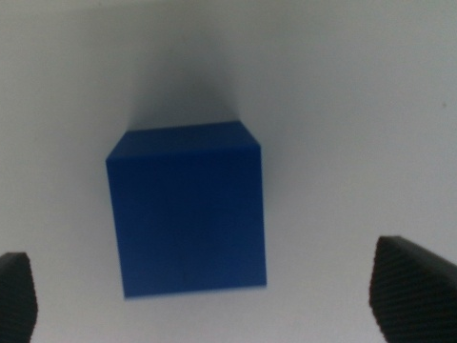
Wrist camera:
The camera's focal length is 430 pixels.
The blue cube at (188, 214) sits 1.1 inches from the gripper's fingertips.
